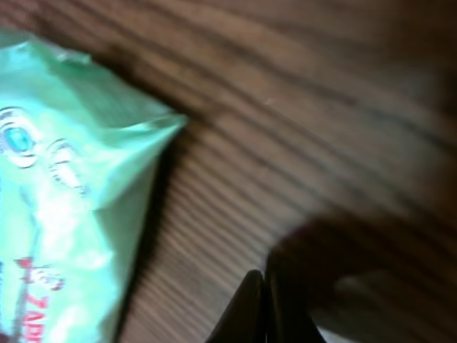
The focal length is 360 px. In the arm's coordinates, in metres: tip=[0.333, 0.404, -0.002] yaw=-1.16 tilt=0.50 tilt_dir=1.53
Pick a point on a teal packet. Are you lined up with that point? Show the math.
Teal packet: pixel (49, 137)
Spot straight below the gripper: (272, 281)
Error right in the picture ≈ -0.042 m
Error up in the picture ≈ 0.040 m
Picture right, in the arm's axes = (cos(yaw), sin(yaw)) = (cos(-1.16), sin(-1.16)) = (0.399, -0.917)
Picture up, in the arm's axes = (-sin(yaw), cos(yaw)) = (0.917, 0.399)
Move = error right * picture right + error up * picture up = -0.042 * (0.399, -0.917) + 0.040 * (0.917, 0.399) = (0.020, 0.054) m
Target = tip + move = (0.333, 0.404) + (0.020, 0.054) = (0.353, 0.458) m
Length of the move = sqrt(0.020^2 + 0.054^2) = 0.058 m
Lined up (within 0.02 m)? 0.058 >= 0.02, so no
